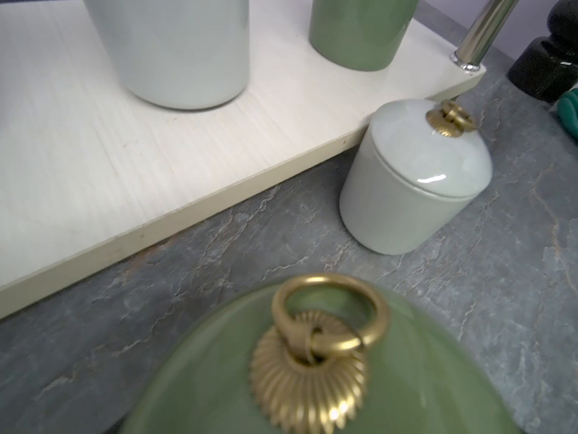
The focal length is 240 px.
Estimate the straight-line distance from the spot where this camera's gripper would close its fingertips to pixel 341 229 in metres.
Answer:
0.109

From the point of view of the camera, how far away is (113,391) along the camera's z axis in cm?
12.9

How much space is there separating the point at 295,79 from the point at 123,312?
177 millimetres

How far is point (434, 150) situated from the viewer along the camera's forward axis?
120 millimetres

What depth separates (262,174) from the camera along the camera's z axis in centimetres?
12.9

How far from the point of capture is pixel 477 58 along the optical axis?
0.713 feet

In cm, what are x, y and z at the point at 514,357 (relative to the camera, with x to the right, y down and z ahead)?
(15.5, 9.0, 15.5)

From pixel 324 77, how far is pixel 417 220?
11.9 centimetres

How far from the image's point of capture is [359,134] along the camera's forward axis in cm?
16.1

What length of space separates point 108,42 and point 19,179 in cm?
6.7

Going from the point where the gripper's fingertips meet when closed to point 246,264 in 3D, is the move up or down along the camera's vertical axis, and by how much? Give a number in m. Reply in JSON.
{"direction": "up", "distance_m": 0.019}

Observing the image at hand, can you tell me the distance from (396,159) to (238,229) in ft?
0.377

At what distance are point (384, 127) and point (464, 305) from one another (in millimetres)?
136

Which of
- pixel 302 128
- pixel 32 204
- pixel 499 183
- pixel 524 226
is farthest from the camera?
pixel 499 183

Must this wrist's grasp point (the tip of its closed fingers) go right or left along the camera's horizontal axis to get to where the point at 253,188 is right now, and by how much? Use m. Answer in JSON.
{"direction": "left", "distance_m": 0.027}

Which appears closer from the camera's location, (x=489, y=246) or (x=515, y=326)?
(x=515, y=326)

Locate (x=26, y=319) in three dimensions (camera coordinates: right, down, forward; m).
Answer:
(-0.138, 0.050, 0.141)

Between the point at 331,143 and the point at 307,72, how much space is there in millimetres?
69

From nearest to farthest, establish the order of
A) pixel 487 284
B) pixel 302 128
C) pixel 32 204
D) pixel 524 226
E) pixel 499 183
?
pixel 32 204
pixel 302 128
pixel 487 284
pixel 524 226
pixel 499 183

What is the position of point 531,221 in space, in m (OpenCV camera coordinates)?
(0.239, 0.004, 0.220)

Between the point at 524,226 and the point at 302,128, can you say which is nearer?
the point at 302,128

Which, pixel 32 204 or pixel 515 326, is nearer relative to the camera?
pixel 32 204

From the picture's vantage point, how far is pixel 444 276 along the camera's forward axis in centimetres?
17.9

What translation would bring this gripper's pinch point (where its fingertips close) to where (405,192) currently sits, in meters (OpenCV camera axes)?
(0.055, -0.062, 0.031)

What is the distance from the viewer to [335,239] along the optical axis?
18.6 cm

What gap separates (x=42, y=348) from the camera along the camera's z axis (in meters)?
0.135

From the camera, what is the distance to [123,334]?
0.141 m
